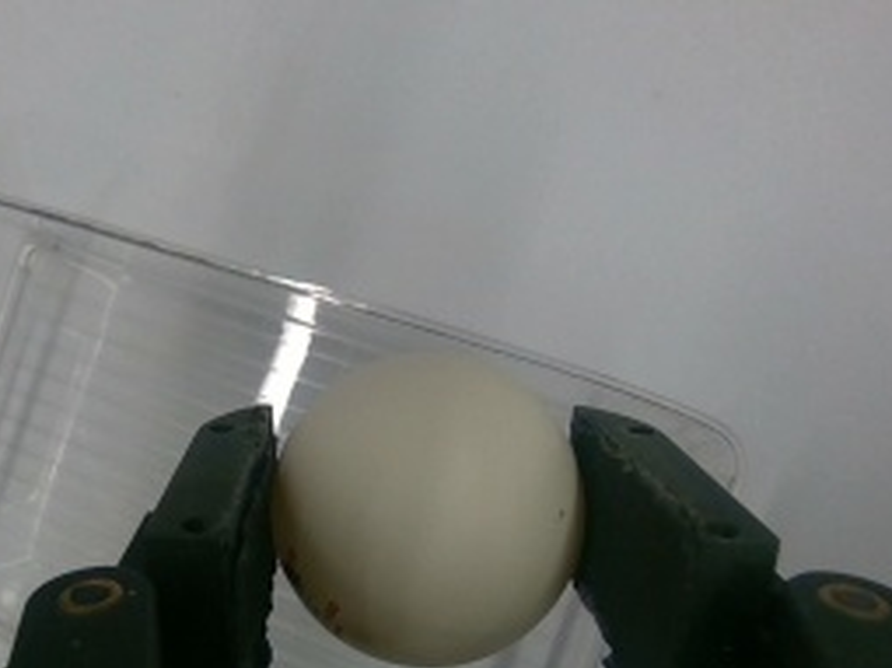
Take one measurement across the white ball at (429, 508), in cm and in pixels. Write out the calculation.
Real size ≈ 3.5 cm
Edge pixels: (274, 508), (578, 508)
Apparent size = 578 − 274 = 304 px
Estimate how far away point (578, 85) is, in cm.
25.5
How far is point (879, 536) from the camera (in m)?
0.228
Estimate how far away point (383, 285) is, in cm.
27.0
